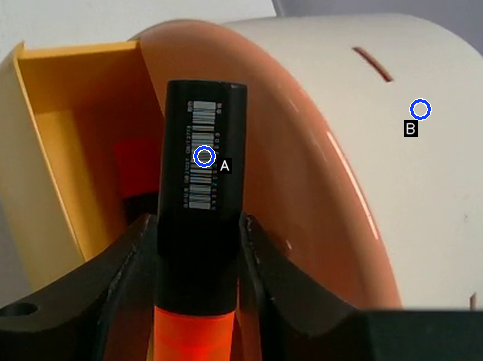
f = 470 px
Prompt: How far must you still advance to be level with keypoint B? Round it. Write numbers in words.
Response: six centimetres

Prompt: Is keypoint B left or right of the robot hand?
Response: right

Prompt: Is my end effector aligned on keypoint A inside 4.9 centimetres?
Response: yes

